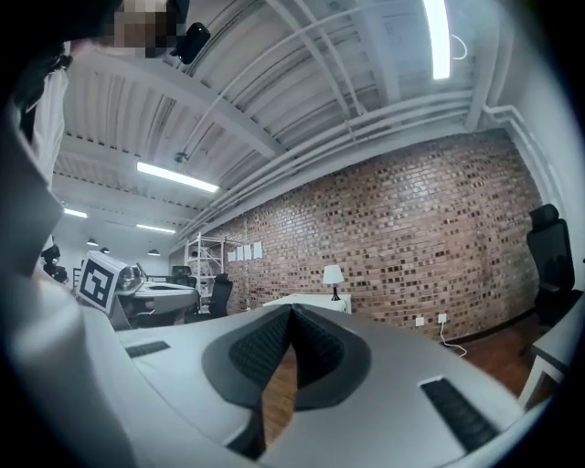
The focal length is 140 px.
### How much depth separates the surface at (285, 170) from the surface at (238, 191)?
0.60m

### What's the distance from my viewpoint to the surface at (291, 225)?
1.97m

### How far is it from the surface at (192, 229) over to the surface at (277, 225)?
3.24m

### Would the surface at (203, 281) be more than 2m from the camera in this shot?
yes

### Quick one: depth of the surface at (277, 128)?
1.53m

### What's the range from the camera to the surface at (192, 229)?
3.67m

